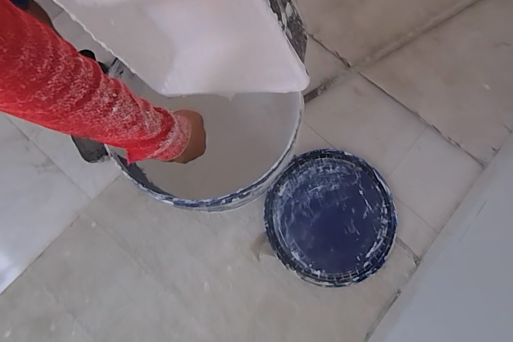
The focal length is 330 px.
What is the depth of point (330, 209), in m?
0.803
